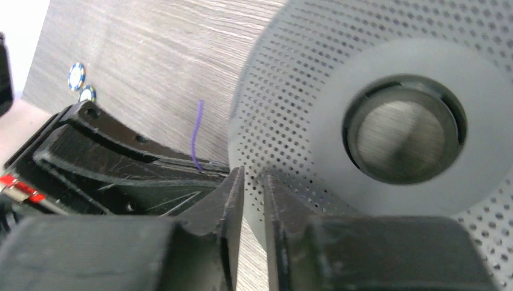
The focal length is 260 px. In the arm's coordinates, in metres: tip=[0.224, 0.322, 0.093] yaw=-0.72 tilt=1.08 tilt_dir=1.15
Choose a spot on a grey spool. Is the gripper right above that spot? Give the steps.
Grey spool: pixel (339, 48)
Spot straight below the gripper: (261, 176)
Error right in the picture ~ 0.049 m
Error up in the picture ~ 0.068 m
Picture right, in the arm's axes = (cos(yaw), sin(yaw)) = (cos(-0.72), sin(-0.72)) = (0.752, -0.659)
Picture up, in the arm's axes = (-sin(yaw), cos(yaw)) = (0.659, 0.752)
Move = error right * picture right + error up * picture up = 0.049 * (0.752, -0.659) + 0.068 * (0.659, 0.752) = (0.082, 0.019) m
Target = tip + move = (0.224, 0.322) + (0.082, 0.019) = (0.306, 0.341) m
Length of the move = sqrt(0.082**2 + 0.019**2) = 0.084 m
Lined up (within 0.02 m)? 0.084 >= 0.02, so no
